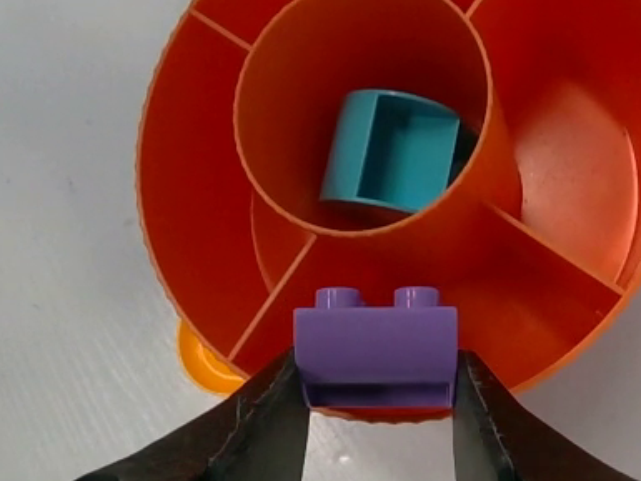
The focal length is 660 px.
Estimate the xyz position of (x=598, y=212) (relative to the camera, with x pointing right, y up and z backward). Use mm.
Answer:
(92, 10, -209)

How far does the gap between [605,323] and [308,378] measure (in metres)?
0.069

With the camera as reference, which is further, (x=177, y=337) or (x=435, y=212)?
(x=177, y=337)

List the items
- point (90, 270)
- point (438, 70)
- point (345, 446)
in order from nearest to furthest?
1. point (438, 70)
2. point (345, 446)
3. point (90, 270)

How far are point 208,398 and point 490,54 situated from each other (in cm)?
17.5

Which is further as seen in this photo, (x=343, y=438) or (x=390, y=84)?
(x=343, y=438)

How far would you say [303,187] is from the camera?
0.181 metres

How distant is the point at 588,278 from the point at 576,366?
98mm

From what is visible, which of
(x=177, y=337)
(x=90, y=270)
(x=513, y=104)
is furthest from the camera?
(x=90, y=270)

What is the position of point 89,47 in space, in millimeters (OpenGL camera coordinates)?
(-110, 92, -336)

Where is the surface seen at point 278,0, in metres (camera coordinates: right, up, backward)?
(-0.012, 0.074, -0.210)

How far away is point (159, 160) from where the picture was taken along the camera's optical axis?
0.667 ft

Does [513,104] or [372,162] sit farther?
[513,104]

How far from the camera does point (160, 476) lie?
0.264 ft

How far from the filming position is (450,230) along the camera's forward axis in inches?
6.13

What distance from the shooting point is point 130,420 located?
0.283 metres

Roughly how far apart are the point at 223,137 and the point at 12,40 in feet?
0.610

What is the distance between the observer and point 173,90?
205mm

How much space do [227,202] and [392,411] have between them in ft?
0.360

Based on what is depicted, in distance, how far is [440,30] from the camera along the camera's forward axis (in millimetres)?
157

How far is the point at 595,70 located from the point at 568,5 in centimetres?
2.6

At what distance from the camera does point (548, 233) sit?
0.708ft

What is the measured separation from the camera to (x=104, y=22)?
13.23 inches
